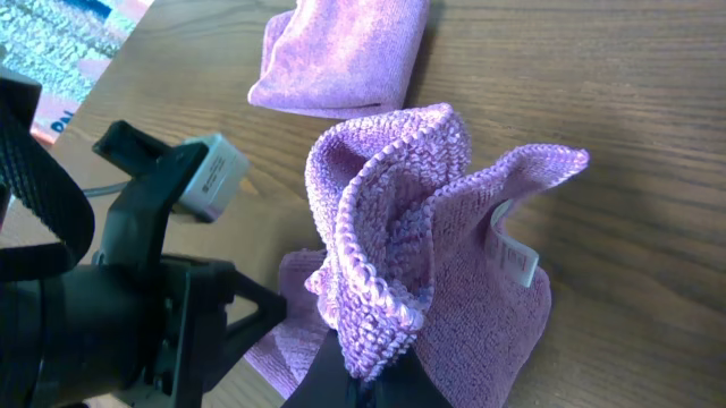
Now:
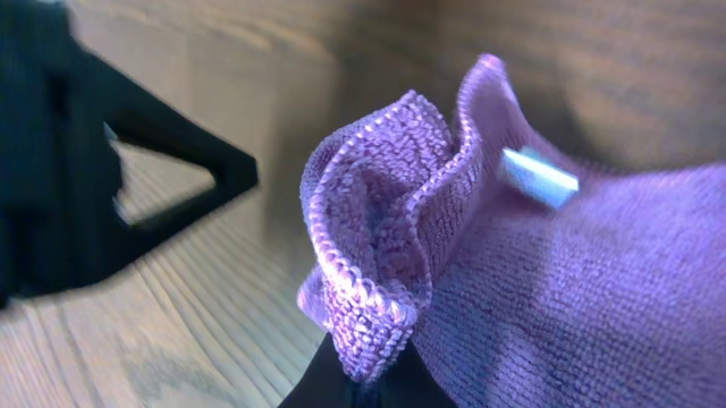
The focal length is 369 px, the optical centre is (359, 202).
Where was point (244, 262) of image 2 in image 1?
hidden
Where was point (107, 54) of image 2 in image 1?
[104, 182]
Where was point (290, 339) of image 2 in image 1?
[226, 385]
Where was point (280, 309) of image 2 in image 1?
hidden
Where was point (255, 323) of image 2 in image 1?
hidden
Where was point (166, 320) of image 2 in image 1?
hidden
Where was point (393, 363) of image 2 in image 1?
on the gripper
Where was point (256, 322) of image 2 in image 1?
hidden
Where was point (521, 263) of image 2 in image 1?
hidden
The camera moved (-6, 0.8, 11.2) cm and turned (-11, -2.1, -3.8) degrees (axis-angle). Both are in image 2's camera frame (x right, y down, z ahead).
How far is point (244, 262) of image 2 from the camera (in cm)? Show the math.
In image 1: hidden, so can't triangulate
Estimated depth ≈ 20.1 cm
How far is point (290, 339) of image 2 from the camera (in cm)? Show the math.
In image 1: (226, 385)
Lens distortion: small
With the camera's turn undone = (226, 385) rotated by (11, 2.1, 3.8) degrees = (241, 294)
Parallax in x = 241 - 290 = -49 px
Pixels from centre = 241 - 359 = -118 px
Depth = (focal length * move right - pixels from centre * move ahead) / parallax = (369 * (-6) - (-118) * 11.2) / (-49) = (-2214 - (-1321.6)) / (-49) = -892.4 / (-49) = 18.2 cm
